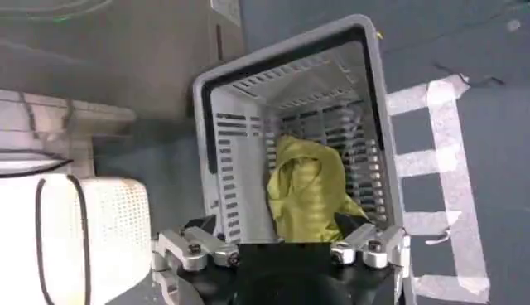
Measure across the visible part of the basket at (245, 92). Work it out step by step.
True size ≈ 28.6 cm
Edge pixels: (199, 144), (388, 118)
Size in the image = sqrt((388 - 199)^2 + (144 - 118)^2) = 191 px
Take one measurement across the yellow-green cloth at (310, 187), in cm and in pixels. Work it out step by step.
True size ≈ 15.3 cm
Edge pixels: (270, 205), (344, 173)
Size in the image = sqrt((344 - 270)^2 + (205 - 173)^2) = 81 px
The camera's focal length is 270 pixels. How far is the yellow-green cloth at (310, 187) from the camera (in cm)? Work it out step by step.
Depth = focal length * true size / size in the image = 270 * 15.3 / 81 = 51.0 cm
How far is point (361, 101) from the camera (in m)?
0.528
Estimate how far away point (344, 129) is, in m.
0.548
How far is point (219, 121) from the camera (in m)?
0.478
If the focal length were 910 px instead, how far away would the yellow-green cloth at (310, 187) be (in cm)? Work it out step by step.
Depth = focal length * true size / size in the image = 910 * 15.3 / 81 = 171.9 cm
